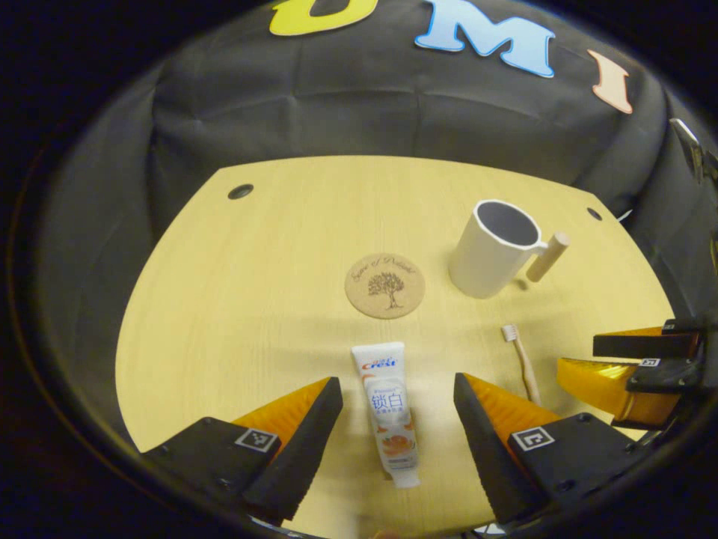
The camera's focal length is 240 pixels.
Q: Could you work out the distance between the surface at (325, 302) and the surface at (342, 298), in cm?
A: around 2.2 centimetres
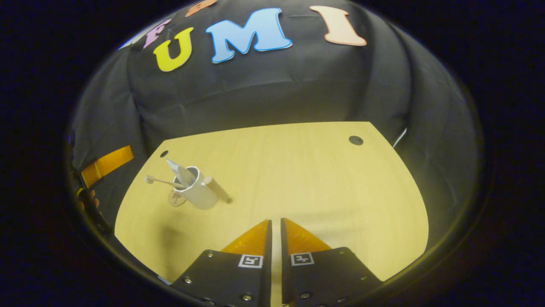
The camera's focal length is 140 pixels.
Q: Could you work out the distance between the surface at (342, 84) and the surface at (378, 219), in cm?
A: around 54.9 centimetres
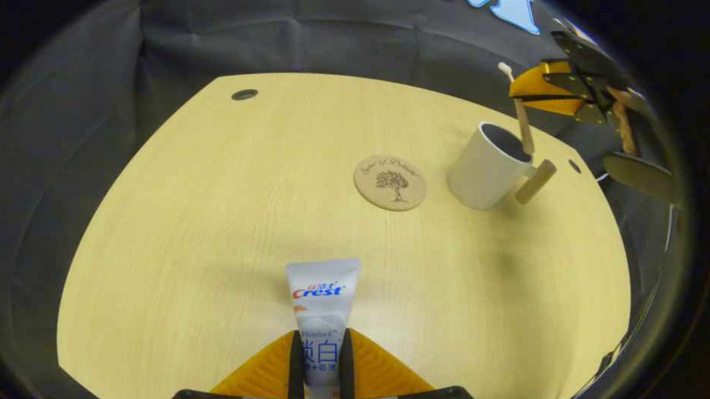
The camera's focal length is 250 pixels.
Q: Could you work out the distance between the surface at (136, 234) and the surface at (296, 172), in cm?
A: around 24.2 centimetres
